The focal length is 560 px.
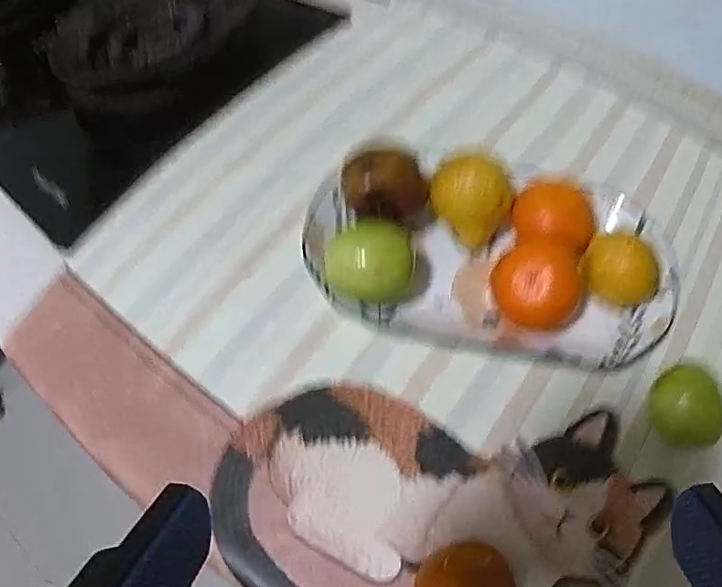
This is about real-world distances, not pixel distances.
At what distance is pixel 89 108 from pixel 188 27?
14.0 centimetres

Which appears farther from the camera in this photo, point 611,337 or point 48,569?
point 48,569

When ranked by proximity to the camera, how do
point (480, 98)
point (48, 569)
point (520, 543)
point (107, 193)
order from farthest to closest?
point (48, 569) → point (480, 98) → point (107, 193) → point (520, 543)

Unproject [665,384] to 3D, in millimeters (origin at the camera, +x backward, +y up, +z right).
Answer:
(-322, -58, 197)

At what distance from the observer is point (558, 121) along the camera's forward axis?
495mm

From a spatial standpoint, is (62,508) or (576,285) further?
(62,508)

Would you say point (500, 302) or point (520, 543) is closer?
point (520, 543)

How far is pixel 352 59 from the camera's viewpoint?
0.548m

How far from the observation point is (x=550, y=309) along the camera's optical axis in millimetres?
342

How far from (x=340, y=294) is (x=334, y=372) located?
53 millimetres

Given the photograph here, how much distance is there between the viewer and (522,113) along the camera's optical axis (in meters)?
0.501

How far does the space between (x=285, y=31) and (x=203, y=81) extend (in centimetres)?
11.3

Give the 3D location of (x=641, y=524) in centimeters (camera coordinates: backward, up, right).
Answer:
(-31.1, -15.1, 18.0)

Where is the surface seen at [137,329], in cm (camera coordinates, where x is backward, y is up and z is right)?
(-40.3, -2.5, -17.1)

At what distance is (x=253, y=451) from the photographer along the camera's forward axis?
1.161 feet

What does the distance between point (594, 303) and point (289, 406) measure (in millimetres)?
230

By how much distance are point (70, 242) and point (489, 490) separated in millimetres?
393

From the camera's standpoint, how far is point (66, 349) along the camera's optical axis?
398 mm

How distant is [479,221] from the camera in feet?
1.250

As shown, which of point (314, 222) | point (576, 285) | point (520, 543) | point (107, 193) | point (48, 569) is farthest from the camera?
point (48, 569)

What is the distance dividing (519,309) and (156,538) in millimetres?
297

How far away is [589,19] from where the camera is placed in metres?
0.486

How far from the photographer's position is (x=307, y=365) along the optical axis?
1.253 feet
